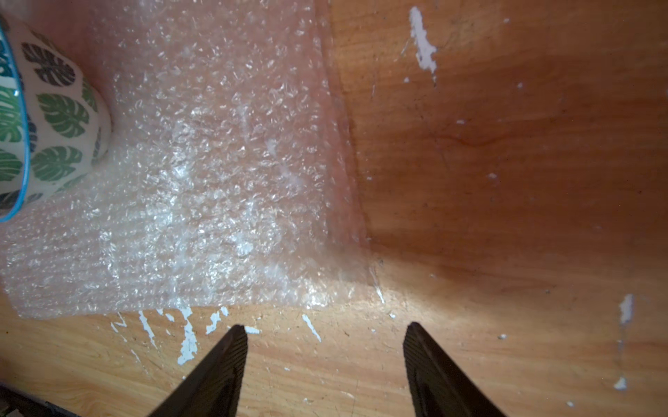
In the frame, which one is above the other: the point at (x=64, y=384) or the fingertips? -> The fingertips appear above the point at (x=64, y=384) in the frame.
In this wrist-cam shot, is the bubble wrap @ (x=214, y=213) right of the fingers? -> no
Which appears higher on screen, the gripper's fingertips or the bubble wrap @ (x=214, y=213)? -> In the image, the bubble wrap @ (x=214, y=213) appears higher than the gripper's fingertips.
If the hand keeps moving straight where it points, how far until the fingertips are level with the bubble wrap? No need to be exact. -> 3 in from the fingertips.
